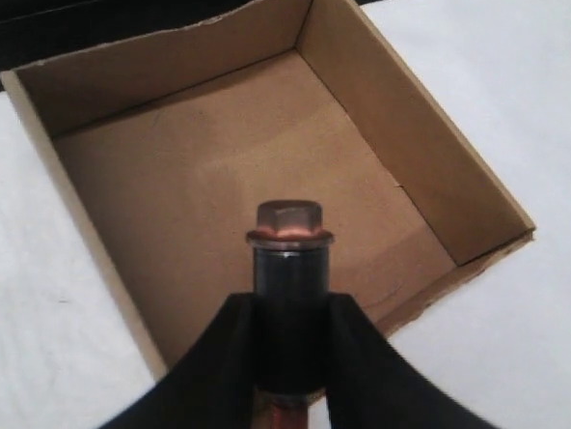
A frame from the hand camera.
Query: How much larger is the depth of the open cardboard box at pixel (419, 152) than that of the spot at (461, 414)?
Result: It's 142 mm farther away.
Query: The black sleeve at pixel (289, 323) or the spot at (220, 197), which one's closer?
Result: Should be the black sleeve at pixel (289, 323).
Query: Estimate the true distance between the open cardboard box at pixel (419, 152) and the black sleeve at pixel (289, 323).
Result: Best guess: 130 mm.
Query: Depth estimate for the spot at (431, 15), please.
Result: 283 mm from the camera.
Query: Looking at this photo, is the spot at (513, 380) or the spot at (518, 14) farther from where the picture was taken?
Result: I'd go with the spot at (518, 14).
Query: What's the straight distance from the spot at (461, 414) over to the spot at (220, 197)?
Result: I'd say 154 mm.
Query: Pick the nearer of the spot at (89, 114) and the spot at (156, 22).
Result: The spot at (89, 114), it seems.
